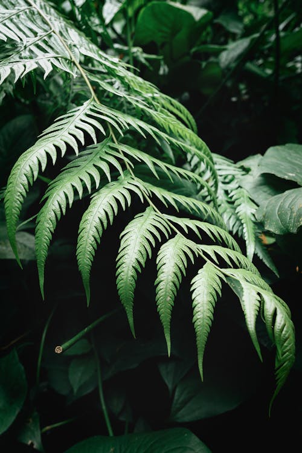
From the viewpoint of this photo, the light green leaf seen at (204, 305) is 15.8 in away.
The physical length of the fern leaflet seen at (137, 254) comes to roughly 5.6 in.
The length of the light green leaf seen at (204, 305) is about 4.8 in.
